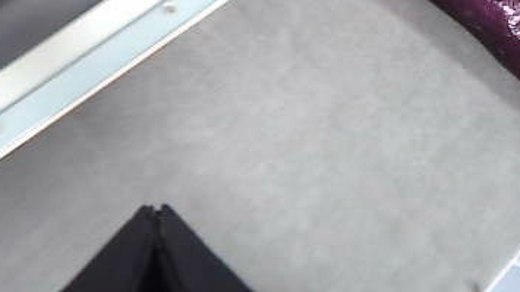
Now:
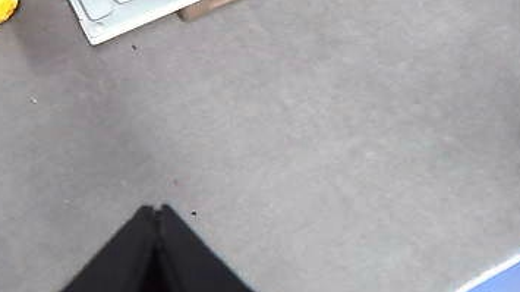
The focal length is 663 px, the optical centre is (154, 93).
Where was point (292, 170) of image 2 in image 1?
out of view
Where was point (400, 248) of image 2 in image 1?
out of view
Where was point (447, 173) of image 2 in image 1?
out of view
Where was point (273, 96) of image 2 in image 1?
hidden
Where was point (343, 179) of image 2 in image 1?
out of view
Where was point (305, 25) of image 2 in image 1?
[146, 131]
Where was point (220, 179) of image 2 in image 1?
out of view
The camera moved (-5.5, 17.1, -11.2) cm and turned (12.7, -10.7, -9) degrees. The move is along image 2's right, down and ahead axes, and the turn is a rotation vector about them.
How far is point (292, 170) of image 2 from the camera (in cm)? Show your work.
In image 1: out of view, so can't triangulate
Estimated depth ≈ 45.9 cm
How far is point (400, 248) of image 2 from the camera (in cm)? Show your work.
In image 1: out of view, so can't triangulate
Estimated depth ≈ 43.3 cm
